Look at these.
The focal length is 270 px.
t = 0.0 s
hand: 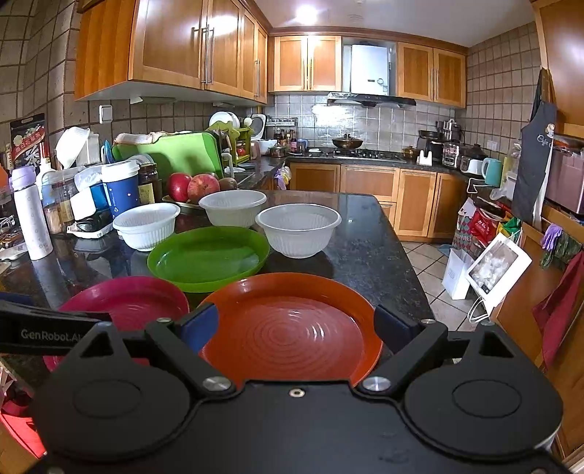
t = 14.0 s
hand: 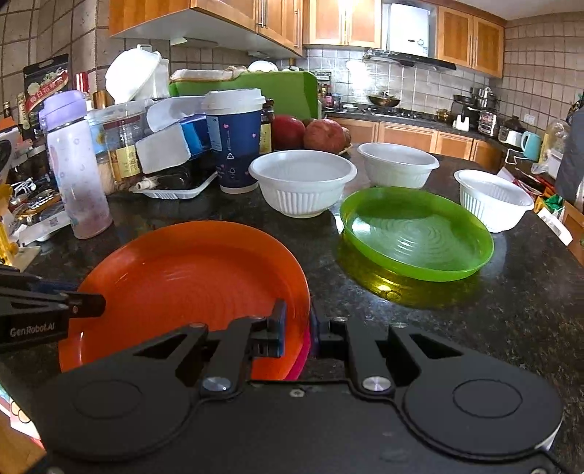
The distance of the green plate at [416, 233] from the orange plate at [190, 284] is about 10.2 inches.
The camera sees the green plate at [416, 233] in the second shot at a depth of 12.3 inches.
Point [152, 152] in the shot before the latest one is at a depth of 30.6 inches.
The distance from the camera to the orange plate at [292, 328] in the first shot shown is 11.0 inches.
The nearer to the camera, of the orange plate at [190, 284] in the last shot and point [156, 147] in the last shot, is the orange plate at [190, 284] in the last shot.
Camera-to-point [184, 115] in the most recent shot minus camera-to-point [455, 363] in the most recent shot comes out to 13.9 inches.
